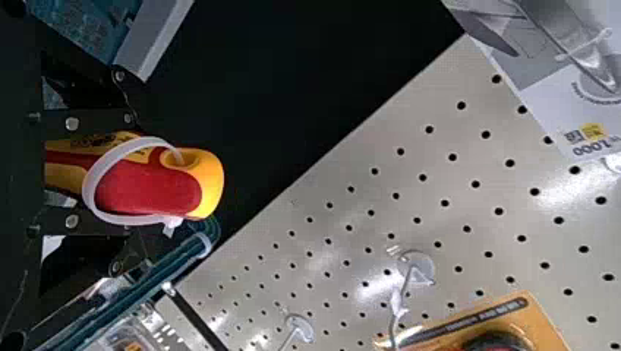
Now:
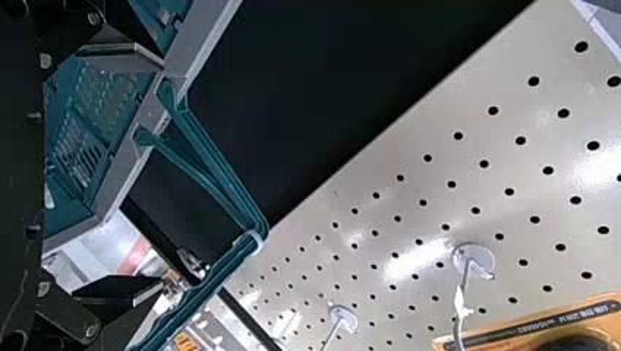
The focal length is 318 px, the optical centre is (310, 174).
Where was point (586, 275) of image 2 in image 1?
[510, 280]
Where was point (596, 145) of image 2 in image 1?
[512, 163]
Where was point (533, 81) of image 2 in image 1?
[461, 105]
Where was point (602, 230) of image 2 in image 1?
[521, 238]
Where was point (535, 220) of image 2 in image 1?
[467, 229]
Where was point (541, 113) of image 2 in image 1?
[468, 133]
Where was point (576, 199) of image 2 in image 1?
[499, 211]
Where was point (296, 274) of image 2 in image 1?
[254, 283]
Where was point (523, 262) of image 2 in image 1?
[458, 268]
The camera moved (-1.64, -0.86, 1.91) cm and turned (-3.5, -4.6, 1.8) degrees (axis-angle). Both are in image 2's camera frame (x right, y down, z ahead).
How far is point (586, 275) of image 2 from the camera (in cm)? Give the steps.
In image 1: (510, 280)
Lens distortion: small
Without the rotation = (510, 280) rotated by (3.5, 4.6, -1.8) degrees = (547, 257)
Parallax in x = 547 - 586 = -39 px
Pixels from centre = 547 - 310 = 237 px
Depth = (focal length · move right - pixels from centre · move ahead) / parallax = (318 · (-1.64) - 237 · 1.91) / (-39) = (-521.52 - 452.67) / (-39) = -974.19 / (-39) = 25.0 cm
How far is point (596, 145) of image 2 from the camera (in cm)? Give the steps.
In image 1: (512, 163)
Lens distortion: small
Without the rotation = (512, 163) rotated by (3.5, 4.6, -1.8) degrees = (550, 135)
Parallax in x = 550 - 596 = -46 px
Pixels from centre = 550 - 310 = 240 px
Depth = (focal length · move right - pixels from centre · move ahead) / parallax = (318 · (-1.64) - 240 · 1.91) / (-46) = (-521.52 - 458.4) / (-46) = -979.92 / (-46) = 21.3 cm
